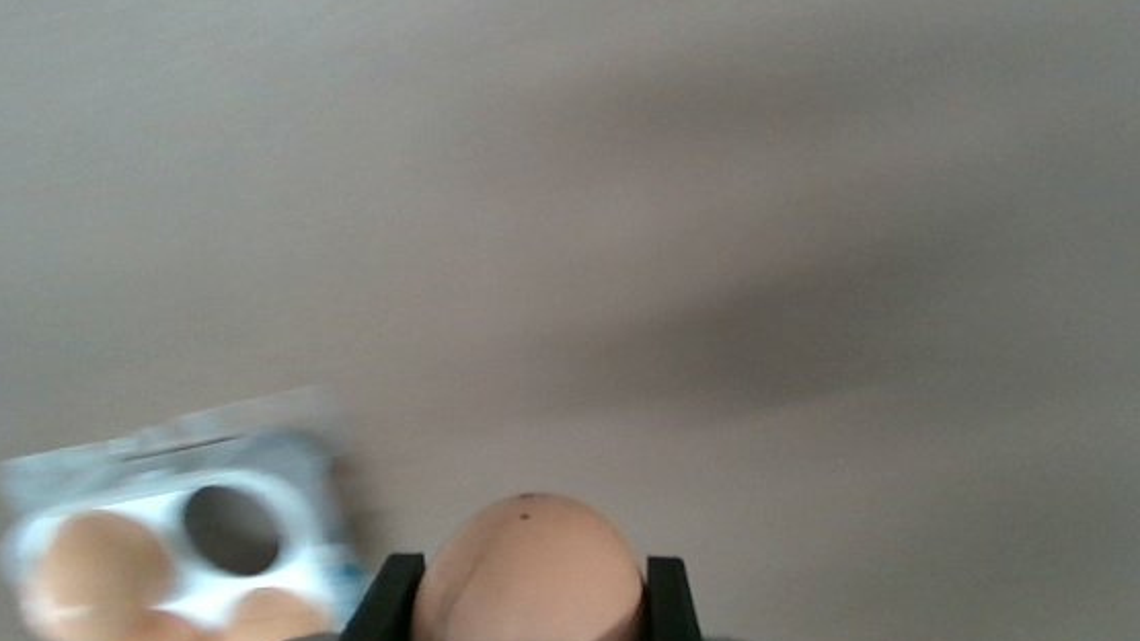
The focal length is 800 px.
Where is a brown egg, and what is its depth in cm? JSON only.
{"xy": [103, 570], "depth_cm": 27.0}
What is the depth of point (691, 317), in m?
0.282
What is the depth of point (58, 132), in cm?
25.7
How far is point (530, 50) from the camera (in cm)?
24.9
